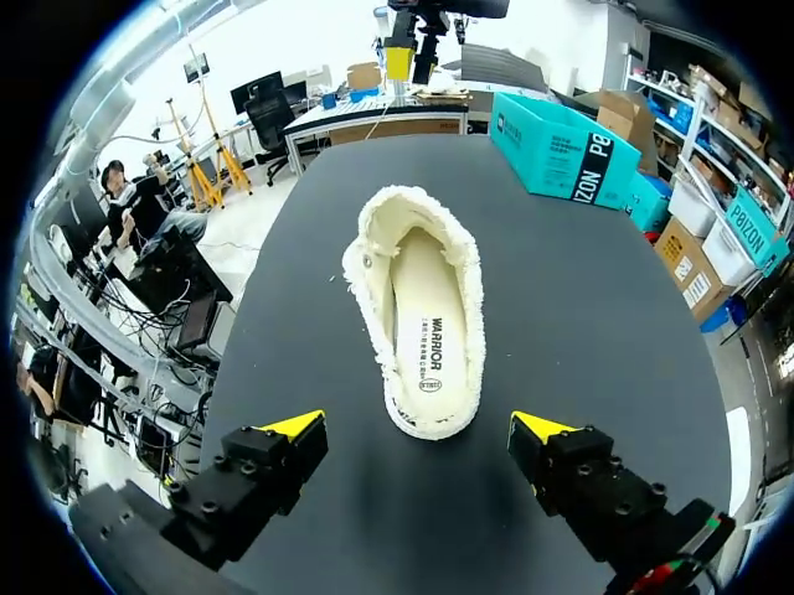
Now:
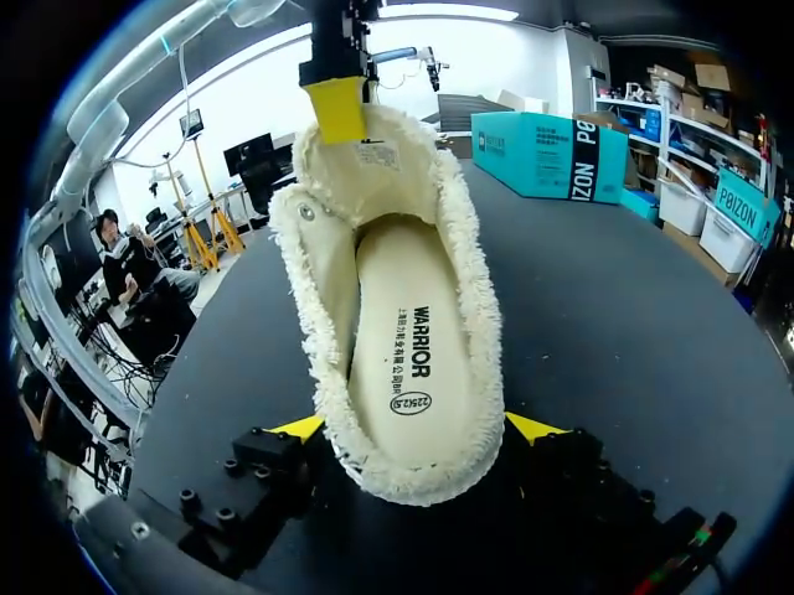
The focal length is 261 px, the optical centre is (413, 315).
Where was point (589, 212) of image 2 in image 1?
[588, 217]
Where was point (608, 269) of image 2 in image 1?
[580, 284]
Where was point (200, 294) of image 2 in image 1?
[207, 233]
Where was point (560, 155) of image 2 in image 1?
[570, 162]
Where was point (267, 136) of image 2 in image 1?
[277, 75]
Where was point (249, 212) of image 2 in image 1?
[256, 148]
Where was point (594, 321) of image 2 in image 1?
[551, 330]
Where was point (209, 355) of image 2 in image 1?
[268, 328]
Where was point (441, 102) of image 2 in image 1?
[464, 51]
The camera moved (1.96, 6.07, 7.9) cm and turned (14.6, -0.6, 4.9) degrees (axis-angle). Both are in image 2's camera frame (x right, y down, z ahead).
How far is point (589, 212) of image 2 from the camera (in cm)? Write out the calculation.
In image 1: (588, 217)
Lens distortion: too large to triangulate
Depth ≈ 31.9 cm
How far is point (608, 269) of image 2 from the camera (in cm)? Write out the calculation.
In image 1: (580, 284)
Lens distortion: too large to triangulate
Depth ≈ 20.3 cm
